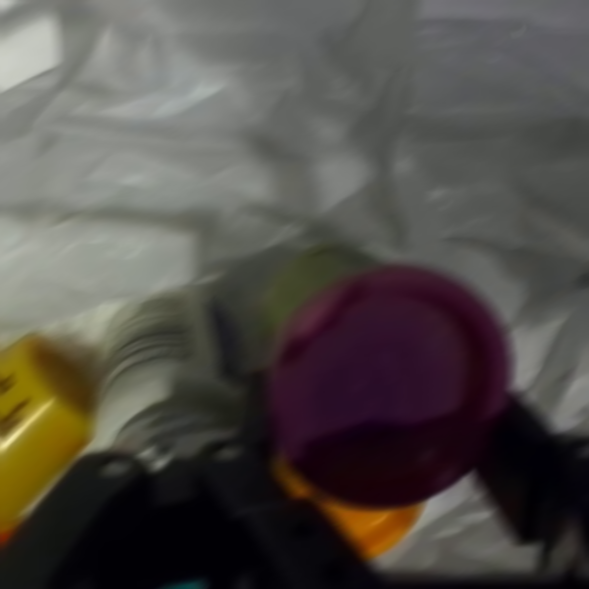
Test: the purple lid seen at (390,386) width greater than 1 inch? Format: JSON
{"estimate": true}
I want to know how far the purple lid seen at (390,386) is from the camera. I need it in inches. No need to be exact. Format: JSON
{"estimate_in": 6}
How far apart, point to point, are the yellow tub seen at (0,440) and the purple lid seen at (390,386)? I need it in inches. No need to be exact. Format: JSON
{"estimate_in": 5}
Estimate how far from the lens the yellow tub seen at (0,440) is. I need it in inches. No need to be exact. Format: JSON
{"estimate_in": 8}
